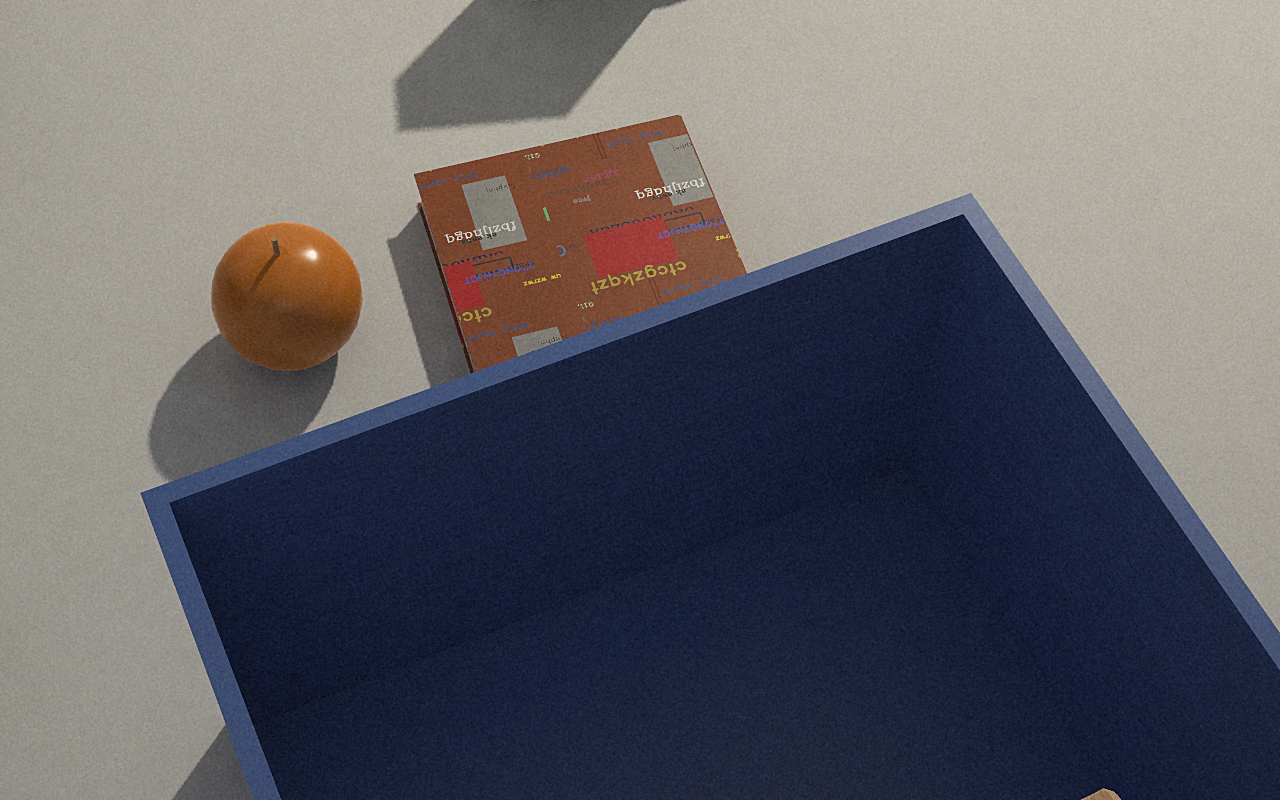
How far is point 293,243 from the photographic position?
83.5 centimetres

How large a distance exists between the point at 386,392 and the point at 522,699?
6.21 inches

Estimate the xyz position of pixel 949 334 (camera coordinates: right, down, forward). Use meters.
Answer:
(0.115, -0.024, 0.750)

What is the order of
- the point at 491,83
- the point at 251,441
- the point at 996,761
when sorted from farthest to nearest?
the point at 491,83 → the point at 251,441 → the point at 996,761

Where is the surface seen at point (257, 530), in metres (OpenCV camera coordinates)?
(-0.126, 0.043, 0.669)

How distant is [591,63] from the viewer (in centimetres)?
97.1

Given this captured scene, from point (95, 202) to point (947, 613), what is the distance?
1.395ft

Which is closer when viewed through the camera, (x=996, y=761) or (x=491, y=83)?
(x=996, y=761)

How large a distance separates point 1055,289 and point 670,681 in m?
0.259

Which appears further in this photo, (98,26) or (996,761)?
(98,26)

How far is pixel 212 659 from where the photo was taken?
605 millimetres

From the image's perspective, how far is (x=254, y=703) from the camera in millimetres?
760

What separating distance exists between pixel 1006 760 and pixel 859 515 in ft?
0.389

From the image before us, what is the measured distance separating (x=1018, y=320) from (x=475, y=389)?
18.7cm

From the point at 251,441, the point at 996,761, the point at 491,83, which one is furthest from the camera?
the point at 491,83

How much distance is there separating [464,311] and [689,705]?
199 mm

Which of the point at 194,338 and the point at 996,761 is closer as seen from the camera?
the point at 996,761

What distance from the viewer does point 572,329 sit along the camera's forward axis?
856 mm

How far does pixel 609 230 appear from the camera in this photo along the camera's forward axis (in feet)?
2.908

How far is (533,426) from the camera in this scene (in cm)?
69.1

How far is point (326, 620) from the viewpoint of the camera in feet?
2.410

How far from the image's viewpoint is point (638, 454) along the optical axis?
73.7 centimetres

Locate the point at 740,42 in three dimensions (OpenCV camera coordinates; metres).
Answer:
(0.049, -0.173, 0.979)
